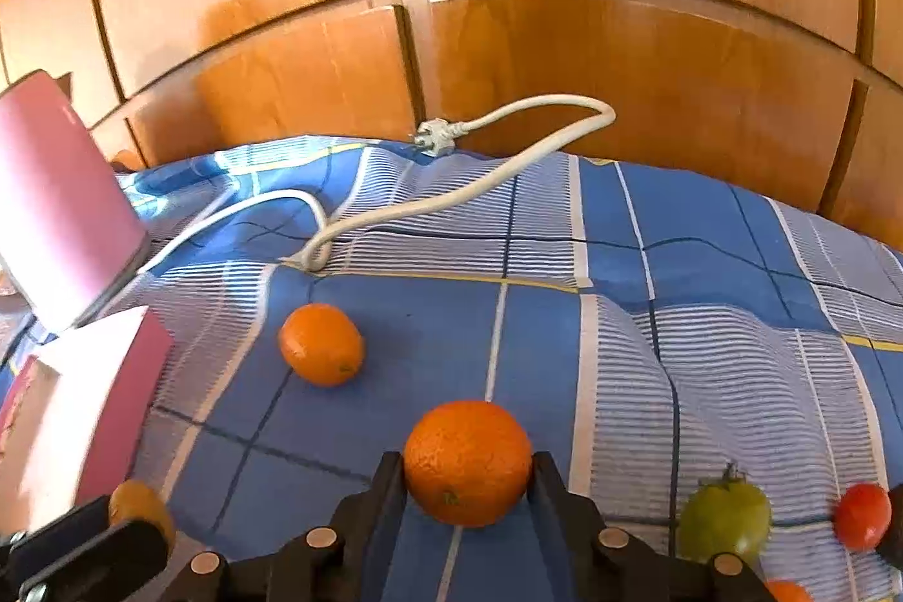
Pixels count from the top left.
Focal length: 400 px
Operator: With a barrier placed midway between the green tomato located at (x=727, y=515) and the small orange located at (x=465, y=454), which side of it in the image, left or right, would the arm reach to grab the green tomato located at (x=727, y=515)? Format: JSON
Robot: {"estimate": "right"}
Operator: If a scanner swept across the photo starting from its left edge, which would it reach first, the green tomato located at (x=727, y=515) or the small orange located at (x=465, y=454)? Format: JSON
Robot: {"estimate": "the small orange"}
